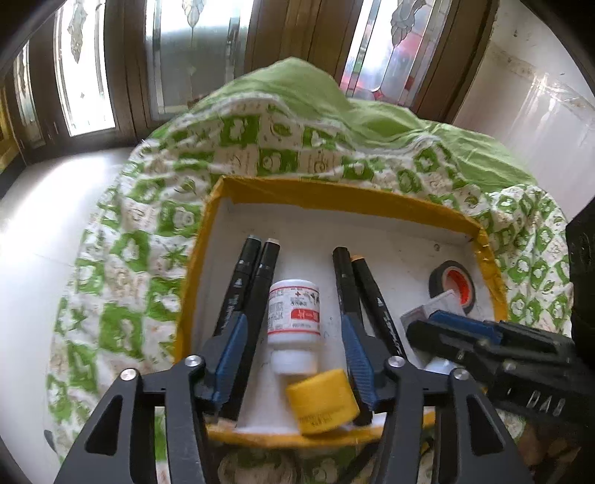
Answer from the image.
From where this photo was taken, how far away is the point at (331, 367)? 15.3 cm
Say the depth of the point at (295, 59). 28.6 cm
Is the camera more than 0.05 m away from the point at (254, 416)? Yep
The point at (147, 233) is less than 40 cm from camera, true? Yep
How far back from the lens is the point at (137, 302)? 13.6 cm
